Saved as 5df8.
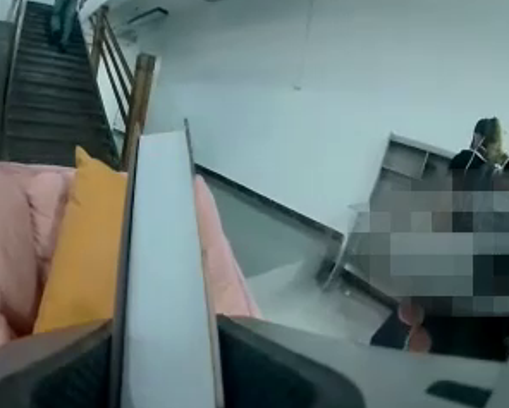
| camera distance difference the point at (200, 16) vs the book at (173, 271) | 10.9 ft |
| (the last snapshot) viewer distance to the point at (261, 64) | 9.5 ft |
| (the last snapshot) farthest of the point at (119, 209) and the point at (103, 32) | the point at (103, 32) |
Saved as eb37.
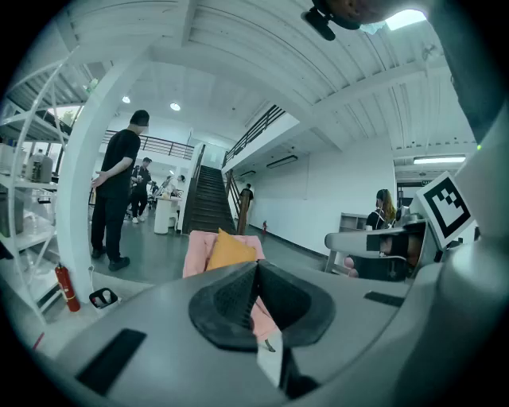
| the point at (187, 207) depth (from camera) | 8.1 ft |
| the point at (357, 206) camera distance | 6.3 ft |
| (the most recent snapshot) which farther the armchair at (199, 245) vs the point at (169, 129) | the point at (169, 129) |
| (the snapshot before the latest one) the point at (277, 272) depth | 6.0 ft |
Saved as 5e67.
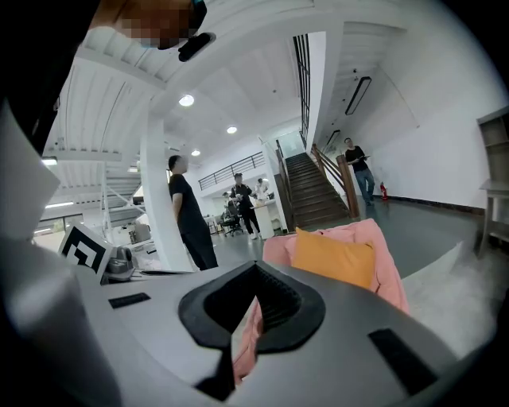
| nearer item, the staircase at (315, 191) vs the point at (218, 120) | the staircase at (315, 191) |
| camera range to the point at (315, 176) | 11.9 ft |
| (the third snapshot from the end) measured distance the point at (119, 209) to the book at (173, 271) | 1.4 ft |
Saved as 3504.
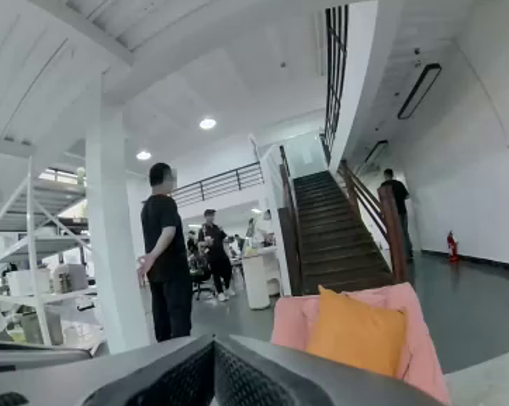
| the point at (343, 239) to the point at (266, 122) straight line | 16.5 ft |
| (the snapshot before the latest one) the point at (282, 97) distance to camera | 14.8 ft |
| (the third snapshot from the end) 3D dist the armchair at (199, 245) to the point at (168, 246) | 4.6 ft |
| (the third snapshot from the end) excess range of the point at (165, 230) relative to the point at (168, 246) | 1.3 ft |
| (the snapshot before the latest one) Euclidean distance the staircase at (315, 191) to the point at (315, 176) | 2.5 ft |
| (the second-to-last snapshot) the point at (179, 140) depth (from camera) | 17.8 ft |
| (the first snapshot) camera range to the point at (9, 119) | 5.8 ft |
